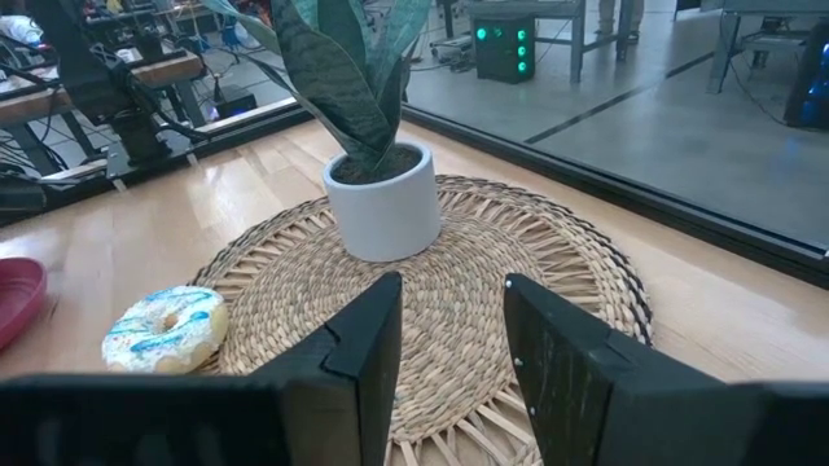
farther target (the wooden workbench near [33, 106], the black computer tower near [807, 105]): black computer tower
